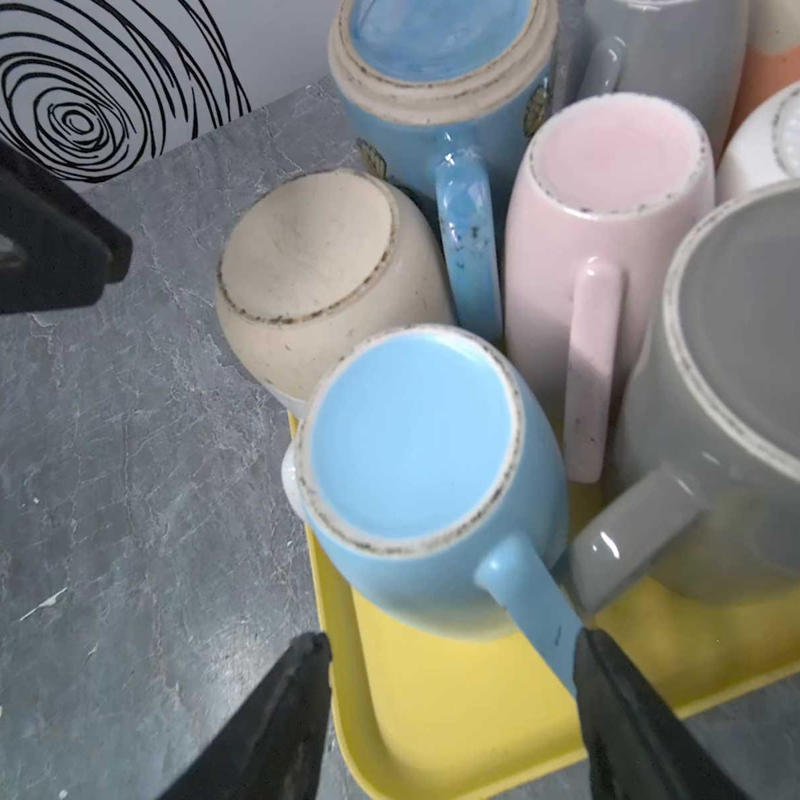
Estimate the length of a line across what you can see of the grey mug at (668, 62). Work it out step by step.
Real span ≈ 6.5 cm
Opposite edges: (578, 43), (739, 78)
Span in pixels = √((739 − 578)² + (78 − 43)²) = 165 px
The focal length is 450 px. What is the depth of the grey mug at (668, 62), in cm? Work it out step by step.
Depth = focal length × real span / span in pixels = 450 × 6.5 / 165 = 17.7 cm
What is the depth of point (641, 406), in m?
0.115
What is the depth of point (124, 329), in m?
0.301
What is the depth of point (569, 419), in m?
0.159
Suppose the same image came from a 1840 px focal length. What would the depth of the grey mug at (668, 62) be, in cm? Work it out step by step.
Depth = focal length × real span / span in pixels = 1840 × 6.5 / 165 = 72.5 cm
